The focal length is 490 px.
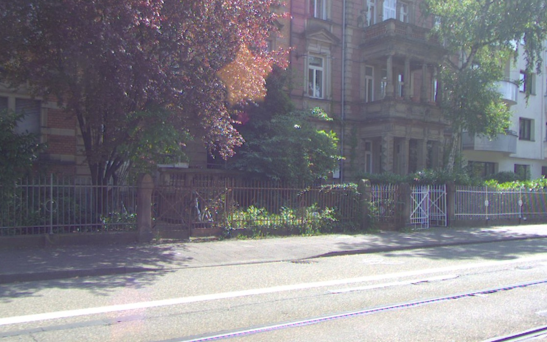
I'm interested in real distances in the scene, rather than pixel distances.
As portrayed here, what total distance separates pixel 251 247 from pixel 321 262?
1968 millimetres

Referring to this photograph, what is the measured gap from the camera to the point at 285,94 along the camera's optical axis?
19.7 metres

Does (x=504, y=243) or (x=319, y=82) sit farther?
(x=319, y=82)

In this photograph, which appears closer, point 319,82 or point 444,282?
point 444,282

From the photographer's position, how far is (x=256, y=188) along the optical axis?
16406mm

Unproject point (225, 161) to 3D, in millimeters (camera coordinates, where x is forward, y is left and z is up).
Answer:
(19970, 2013, 374)

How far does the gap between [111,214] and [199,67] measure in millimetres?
3898

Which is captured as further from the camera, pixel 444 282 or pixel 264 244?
pixel 264 244

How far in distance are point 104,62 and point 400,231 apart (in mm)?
10139

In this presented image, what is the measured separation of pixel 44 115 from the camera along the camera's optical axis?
15.3 meters

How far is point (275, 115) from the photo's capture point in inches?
766

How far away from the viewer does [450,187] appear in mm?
18756

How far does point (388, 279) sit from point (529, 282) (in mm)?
2207

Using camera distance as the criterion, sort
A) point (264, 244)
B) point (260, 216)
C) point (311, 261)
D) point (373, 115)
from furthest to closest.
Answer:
1. point (373, 115)
2. point (260, 216)
3. point (264, 244)
4. point (311, 261)

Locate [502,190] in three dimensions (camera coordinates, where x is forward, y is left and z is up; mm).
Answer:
(21425, -9263, -760)

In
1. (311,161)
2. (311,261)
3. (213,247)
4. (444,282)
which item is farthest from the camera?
(311,161)

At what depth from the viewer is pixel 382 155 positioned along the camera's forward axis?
23.0 m

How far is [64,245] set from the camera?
9480mm

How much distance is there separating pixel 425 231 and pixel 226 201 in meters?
6.95

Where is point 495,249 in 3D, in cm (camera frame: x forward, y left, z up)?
(1241, -522, -180)

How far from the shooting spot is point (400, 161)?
78.3 ft

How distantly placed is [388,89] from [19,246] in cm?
1806

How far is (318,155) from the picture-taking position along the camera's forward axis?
17.8 m
